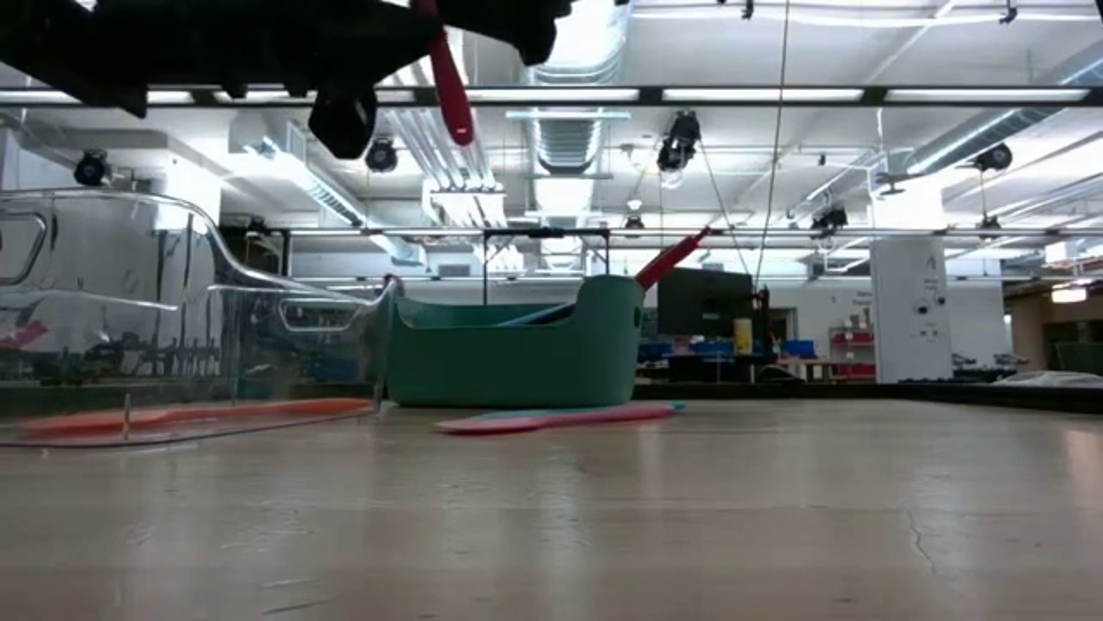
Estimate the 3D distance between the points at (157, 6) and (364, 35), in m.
0.12
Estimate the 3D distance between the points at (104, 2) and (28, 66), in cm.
6.4
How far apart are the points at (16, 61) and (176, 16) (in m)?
0.11
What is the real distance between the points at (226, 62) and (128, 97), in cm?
7.3
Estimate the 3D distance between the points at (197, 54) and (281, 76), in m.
0.05
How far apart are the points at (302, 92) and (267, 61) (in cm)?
2.9
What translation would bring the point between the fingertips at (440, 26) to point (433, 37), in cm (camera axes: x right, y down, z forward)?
-0.4, 0.7, 0.0
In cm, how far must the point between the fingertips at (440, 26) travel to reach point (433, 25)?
0.9
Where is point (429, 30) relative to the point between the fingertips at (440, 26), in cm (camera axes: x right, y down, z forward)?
-0.5, 0.5, -0.7
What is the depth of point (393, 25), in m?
0.35
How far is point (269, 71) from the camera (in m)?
0.36
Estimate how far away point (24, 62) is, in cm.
34.7
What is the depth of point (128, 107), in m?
0.36
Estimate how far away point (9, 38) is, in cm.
33.3
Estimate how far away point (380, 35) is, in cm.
34.6
